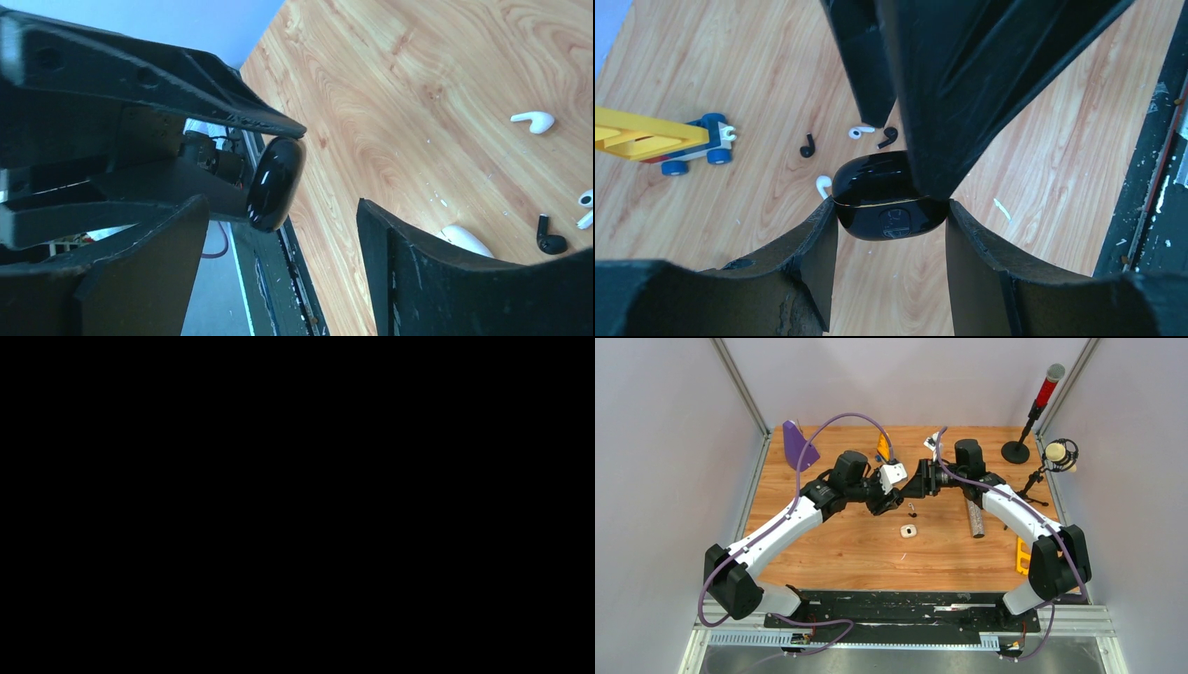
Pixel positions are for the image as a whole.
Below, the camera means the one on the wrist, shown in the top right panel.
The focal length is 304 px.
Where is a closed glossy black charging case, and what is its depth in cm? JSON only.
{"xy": [888, 196], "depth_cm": 12.7}
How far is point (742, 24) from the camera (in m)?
0.414
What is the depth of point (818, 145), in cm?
38.0
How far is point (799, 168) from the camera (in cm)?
38.0
